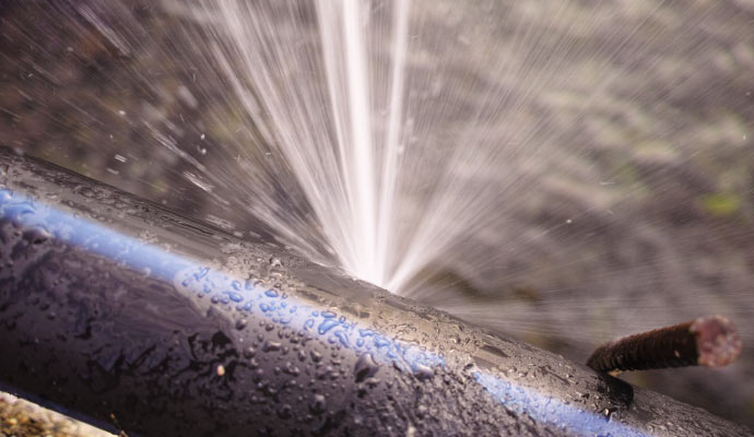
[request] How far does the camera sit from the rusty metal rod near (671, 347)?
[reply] roughly 9.0 inches
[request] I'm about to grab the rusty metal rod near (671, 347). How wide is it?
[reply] roughly 0.4 inches
